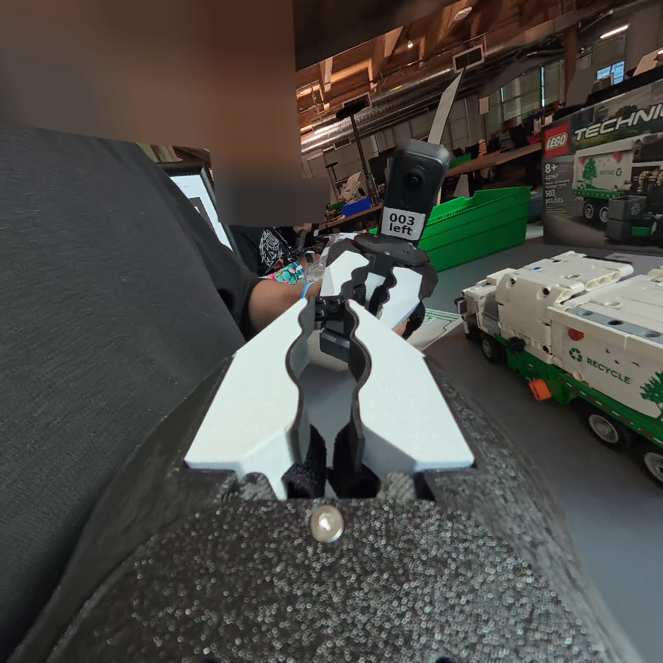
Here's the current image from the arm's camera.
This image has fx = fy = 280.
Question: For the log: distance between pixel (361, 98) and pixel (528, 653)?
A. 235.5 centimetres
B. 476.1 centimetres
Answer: B.

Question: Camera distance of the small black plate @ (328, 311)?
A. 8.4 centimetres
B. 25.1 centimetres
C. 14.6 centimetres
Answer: C.

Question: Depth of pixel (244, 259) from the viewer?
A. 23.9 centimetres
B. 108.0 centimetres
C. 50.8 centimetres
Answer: B.

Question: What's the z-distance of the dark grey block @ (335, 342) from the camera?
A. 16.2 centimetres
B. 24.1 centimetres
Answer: A.

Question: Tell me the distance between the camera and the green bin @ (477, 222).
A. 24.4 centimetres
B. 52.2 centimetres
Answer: B.

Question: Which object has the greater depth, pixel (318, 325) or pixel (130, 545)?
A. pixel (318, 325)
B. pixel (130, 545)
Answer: A.

